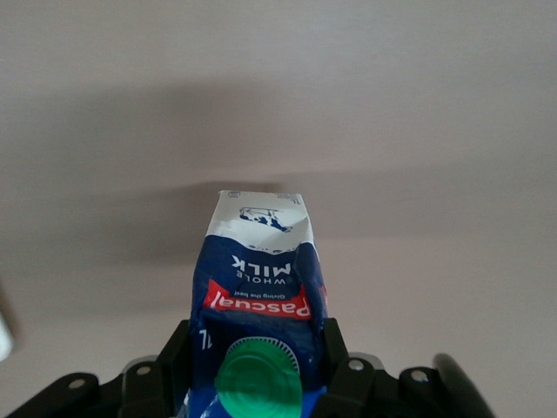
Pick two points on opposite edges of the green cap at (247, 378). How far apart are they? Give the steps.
Actual size ≈ 3.3 cm
Opposite edges: (216, 378), (298, 378)
Apparent size = 298 − 216 = 82 px
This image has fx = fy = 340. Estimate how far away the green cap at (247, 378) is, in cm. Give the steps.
Distance = focal length × actual size ÷ apparent size = 340 × 3.3 ÷ 82 = 13.7 cm
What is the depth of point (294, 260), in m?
0.20
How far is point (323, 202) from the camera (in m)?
0.38
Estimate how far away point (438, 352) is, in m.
0.48
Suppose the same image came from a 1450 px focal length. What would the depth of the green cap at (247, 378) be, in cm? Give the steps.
Distance = focal length × actual size ÷ apparent size = 1450 × 3.3 ÷ 82 = 58.4 cm
